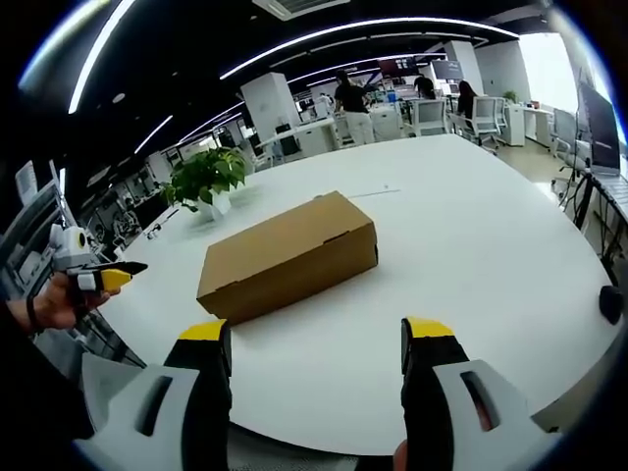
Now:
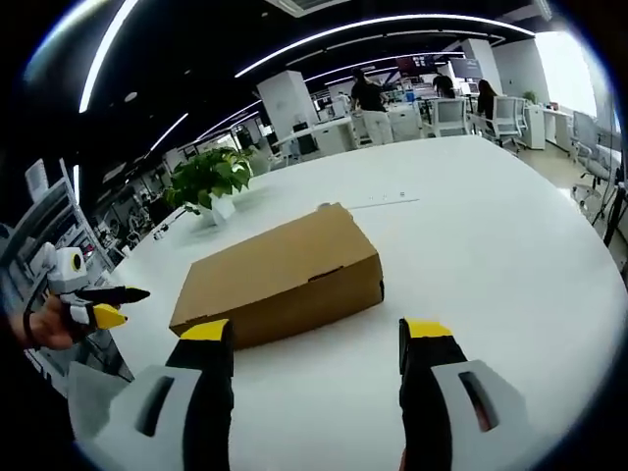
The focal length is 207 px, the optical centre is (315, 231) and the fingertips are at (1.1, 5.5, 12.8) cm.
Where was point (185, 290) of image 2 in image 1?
[207, 267]
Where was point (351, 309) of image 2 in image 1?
[351, 273]
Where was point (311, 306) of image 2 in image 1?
[312, 273]
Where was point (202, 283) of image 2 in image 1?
[221, 259]
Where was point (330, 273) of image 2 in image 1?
[339, 236]
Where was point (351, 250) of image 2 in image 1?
[349, 223]
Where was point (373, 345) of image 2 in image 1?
[371, 305]
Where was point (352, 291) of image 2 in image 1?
[349, 257]
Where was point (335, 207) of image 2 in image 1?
[331, 194]
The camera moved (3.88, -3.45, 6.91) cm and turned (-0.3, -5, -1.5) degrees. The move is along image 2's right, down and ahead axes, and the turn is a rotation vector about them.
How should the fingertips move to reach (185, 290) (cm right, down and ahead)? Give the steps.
Match in image 1: (207, 267)
Lens distortion: too large to triangulate
Depth: about 27.5 cm
Right of the camera: about -20.7 cm
Down from the camera: about 9.5 cm
Offset = (right, down, depth) - fingertips = (-20.7, 9.5, 27.5) - (1.1, 5.5, 12.8) = (-21.8, 4.0, 14.7) cm
Would the fingertips close on that exact spot? no
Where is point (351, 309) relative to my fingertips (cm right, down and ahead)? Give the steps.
Match in image 1: (351, 273)
Lens distortion: too large to triangulate
Depth: about 25.3 cm
Right of the camera: about 4.8 cm
Down from the camera: about 10.1 cm
Offset = (right, down, depth) - fingertips = (4.8, 10.1, 25.3) - (1.1, 5.5, 12.8) = (3.7, 4.6, 12.5) cm
Would the fingertips close on that exact spot? no
